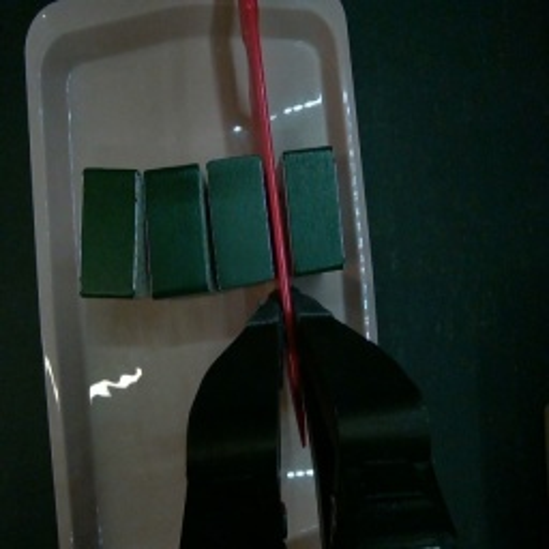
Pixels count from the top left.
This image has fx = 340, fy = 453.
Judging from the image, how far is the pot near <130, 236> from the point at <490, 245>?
not in this picture
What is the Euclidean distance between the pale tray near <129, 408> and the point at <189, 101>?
0.111 m
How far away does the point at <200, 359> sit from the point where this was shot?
0.156 m
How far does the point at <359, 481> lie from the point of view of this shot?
0.071 m
